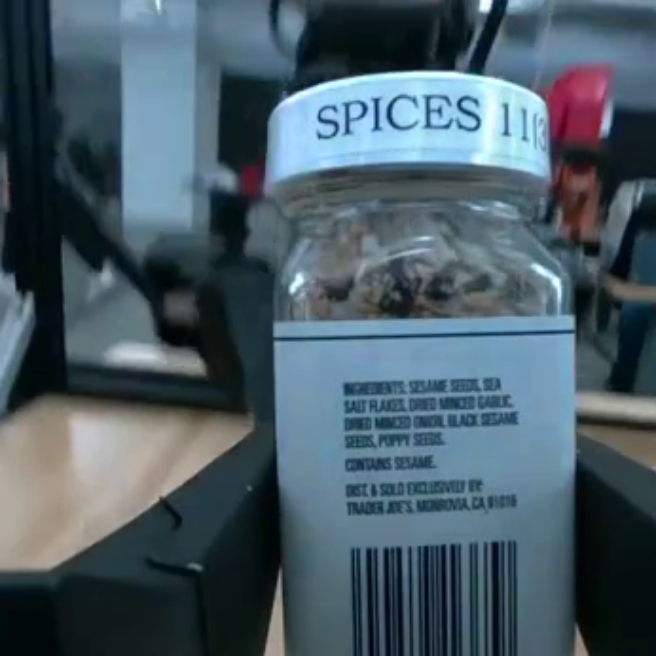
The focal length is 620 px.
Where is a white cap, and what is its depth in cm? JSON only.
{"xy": [418, 120], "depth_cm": 8.0}
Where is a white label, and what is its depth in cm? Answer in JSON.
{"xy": [427, 414], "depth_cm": 8.0}
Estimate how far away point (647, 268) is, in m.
2.06
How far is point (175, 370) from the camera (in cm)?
69.4
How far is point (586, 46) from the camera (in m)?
4.13
